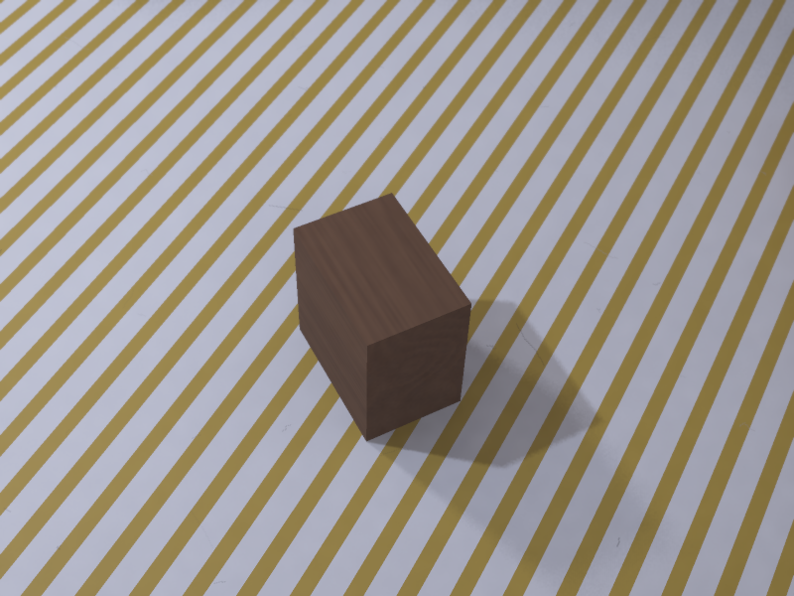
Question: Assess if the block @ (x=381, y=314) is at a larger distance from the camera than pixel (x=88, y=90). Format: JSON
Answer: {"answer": false}

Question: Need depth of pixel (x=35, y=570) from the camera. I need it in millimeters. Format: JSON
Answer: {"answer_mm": 288}

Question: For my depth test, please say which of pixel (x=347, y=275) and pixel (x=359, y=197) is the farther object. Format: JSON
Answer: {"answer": "pixel (x=359, y=197)"}

